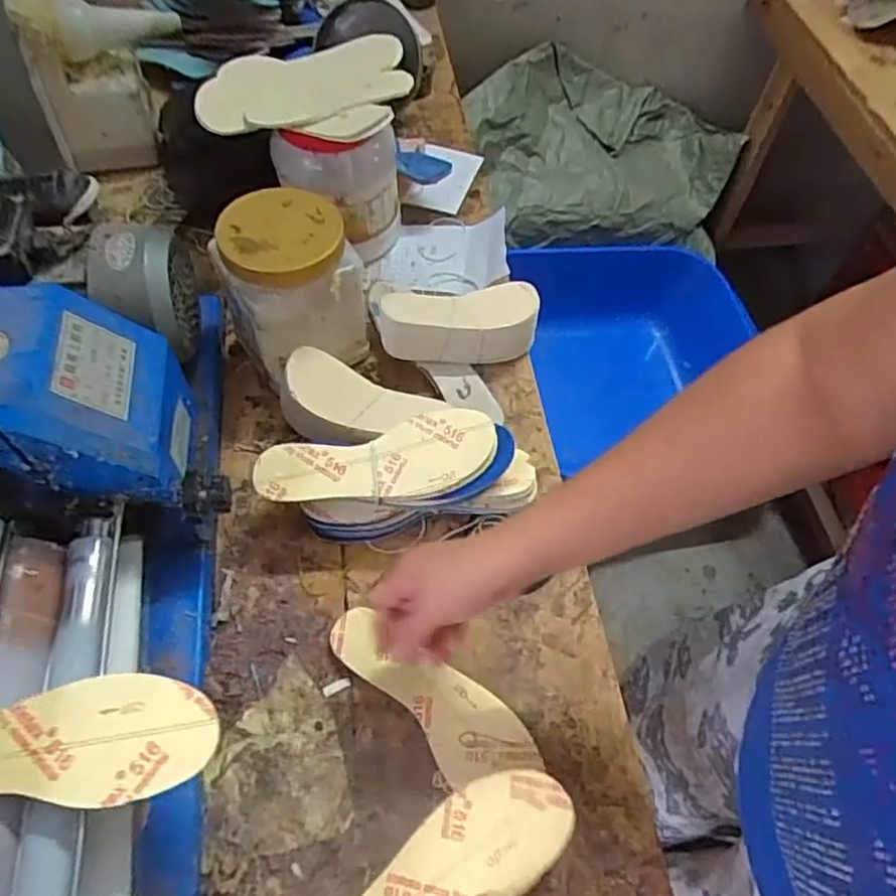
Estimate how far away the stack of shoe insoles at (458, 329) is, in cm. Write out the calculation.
Edge pixels: (377, 331), (538, 316)
True size ≈ 17.8 cm
Size in pixels = √((538 - 377)² + (331 - 316)²) = 162 px
Focal length ≈ 670 px
Distance from the camera = focal length × true size / size in pixels = 670 × 17.8 / 162 = 73.6 cm
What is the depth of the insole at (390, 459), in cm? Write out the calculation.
Edge pixels: (254, 490), (497, 437)
True size ≈ 22.4 cm
Size in pixels = √((497 - 254)² + (490 - 437)²) = 249 px
Distance from the camera = focal length × true size / size in pixels = 670 × 22.4 / 249 = 60.3 cm
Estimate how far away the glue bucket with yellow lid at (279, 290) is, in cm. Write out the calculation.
Edge pixels: (286, 188), (351, 366)
True size ≈ 19.5 cm
Size in pixels = √((351 - 286)² + (366 - 188)²) = 189 px
Distance from the camera = focal length × true size / size in pixels = 670 × 19.5 / 189 = 69.1 cm
